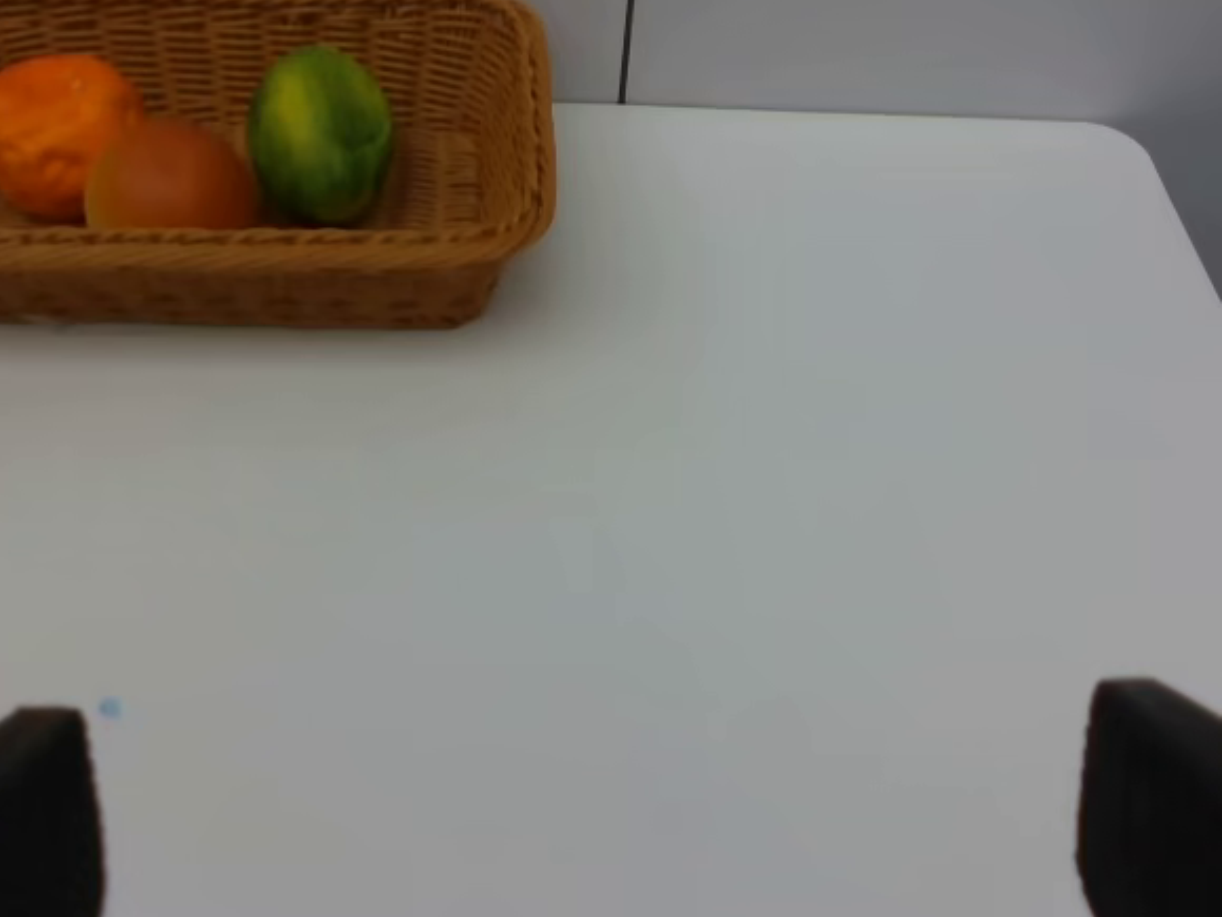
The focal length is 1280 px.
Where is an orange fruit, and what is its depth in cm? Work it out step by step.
Pixel: (49, 114)
Opposite edges: (5, 195), (90, 57)
Apparent span = sqrt((90 - 5)^2 + (195 - 57)^2) = 162 px
Real span: about 6.9 cm
Distance from the camera = focal length * real span / apparent span = 1280 * 6.9 / 162 = 54.5 cm
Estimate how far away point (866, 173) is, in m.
0.631
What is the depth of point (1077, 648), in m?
0.447
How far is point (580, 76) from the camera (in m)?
0.648
